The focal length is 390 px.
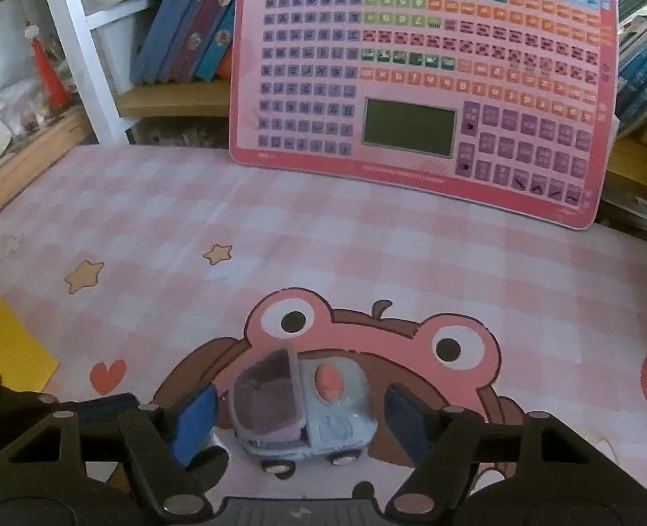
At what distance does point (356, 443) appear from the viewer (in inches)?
5.72

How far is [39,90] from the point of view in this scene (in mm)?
424

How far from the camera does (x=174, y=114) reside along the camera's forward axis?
0.394 meters

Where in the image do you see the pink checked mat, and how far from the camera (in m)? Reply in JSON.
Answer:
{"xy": [364, 242], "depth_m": 0.259}

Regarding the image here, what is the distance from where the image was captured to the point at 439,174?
283 mm

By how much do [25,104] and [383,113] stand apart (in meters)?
0.503

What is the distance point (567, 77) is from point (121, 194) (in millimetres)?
391

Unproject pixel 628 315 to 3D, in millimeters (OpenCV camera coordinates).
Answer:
(203, 29, 200)

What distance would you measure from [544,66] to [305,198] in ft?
0.693

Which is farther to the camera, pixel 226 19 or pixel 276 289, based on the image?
pixel 226 19

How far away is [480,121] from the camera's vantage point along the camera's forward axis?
25.9 centimetres

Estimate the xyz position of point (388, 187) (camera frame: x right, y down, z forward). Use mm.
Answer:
(51, -59, 301)

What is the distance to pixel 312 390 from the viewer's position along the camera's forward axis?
0.463ft

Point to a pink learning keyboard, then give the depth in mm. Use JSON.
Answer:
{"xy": [427, 69], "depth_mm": 259}

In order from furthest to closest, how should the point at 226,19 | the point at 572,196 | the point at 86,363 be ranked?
the point at 226,19 > the point at 572,196 > the point at 86,363

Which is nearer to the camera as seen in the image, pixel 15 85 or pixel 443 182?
pixel 443 182

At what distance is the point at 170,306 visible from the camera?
230 mm

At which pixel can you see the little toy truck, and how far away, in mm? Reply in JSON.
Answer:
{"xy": [298, 413], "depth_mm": 130}

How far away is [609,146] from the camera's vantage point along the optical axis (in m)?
0.226

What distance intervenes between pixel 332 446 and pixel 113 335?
156mm
